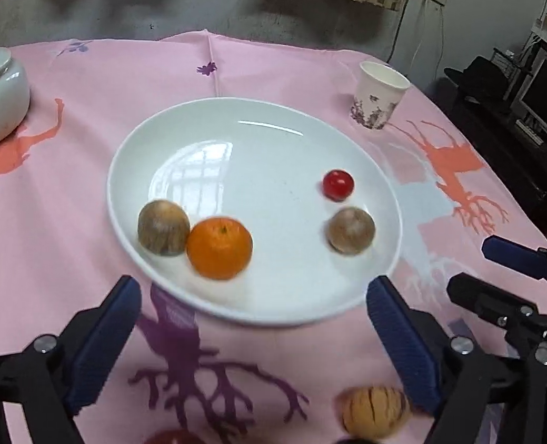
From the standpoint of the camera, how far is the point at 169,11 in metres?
0.76

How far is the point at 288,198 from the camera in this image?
300 millimetres

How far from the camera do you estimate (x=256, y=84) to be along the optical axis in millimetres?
410

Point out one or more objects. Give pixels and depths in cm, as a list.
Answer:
- white plate (253,130): 33.7 cm
- paper cup (379,102): 37.6 cm
- brown fruit (163,228): 21.1 cm
- small red fruit (338,185): 29.7 cm

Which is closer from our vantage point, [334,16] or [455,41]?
[334,16]

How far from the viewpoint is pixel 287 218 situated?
11.18 inches

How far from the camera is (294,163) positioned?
0.33m

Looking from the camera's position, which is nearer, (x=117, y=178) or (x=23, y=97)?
(x=117, y=178)

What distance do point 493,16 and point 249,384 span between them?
1.62 m

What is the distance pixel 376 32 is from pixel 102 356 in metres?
1.23

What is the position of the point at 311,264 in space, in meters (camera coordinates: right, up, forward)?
(0.031, -0.034, 0.257)

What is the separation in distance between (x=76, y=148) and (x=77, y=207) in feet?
0.26

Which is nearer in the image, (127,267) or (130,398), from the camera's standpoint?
(130,398)

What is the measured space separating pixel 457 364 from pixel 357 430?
0.14 meters

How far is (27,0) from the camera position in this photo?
551 mm

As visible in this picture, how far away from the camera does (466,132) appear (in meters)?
1.08

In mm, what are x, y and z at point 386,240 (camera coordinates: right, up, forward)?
(98, -17, 268)

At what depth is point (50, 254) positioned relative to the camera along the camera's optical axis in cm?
19.6
